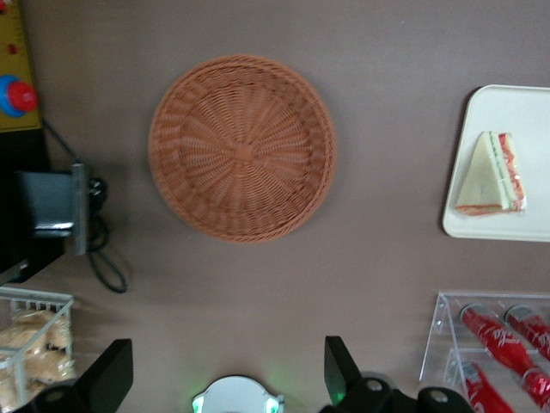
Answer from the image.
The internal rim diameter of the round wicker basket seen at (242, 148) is 27.8 cm.
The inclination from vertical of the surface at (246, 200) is 86 degrees.
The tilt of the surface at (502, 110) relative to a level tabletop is 0 degrees.
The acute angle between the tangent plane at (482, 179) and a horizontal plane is 85 degrees.
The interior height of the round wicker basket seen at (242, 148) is 4.5 cm.
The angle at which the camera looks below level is 73 degrees.
